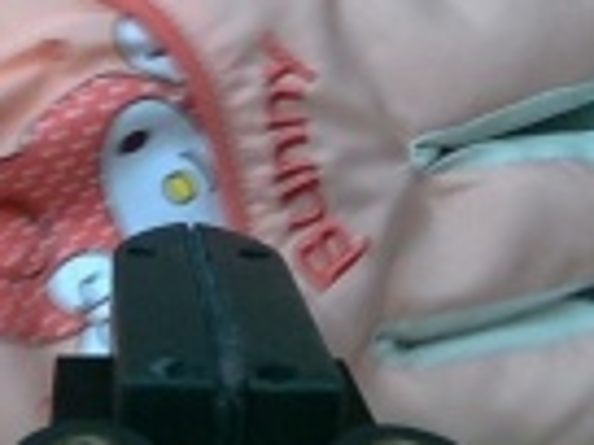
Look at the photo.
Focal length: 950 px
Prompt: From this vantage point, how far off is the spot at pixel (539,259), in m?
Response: 0.147 m

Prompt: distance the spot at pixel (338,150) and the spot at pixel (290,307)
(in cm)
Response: 4.5 cm

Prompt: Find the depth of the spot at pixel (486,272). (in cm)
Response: 14.2 cm

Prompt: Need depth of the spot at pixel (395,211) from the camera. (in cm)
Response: 13.5 cm

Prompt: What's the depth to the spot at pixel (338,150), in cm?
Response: 13.0 cm

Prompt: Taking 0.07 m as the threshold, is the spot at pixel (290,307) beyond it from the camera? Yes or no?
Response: Yes

